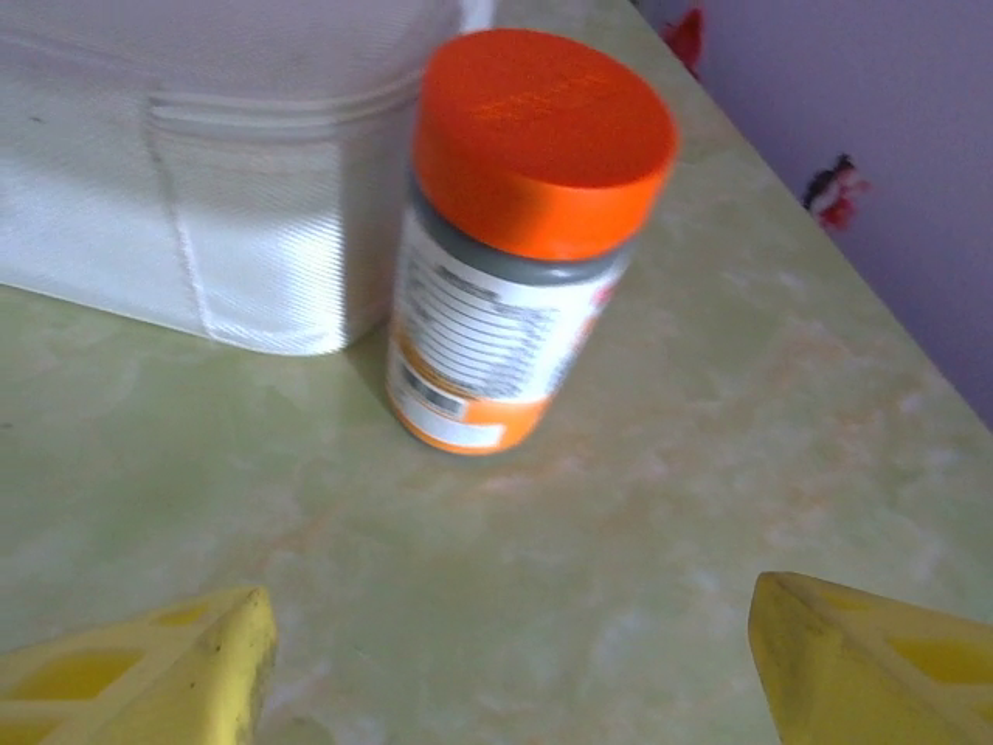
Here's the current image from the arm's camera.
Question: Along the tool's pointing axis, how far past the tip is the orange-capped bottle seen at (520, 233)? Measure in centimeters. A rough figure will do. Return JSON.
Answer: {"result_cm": 5}

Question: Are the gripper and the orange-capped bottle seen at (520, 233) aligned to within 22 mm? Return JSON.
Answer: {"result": false}

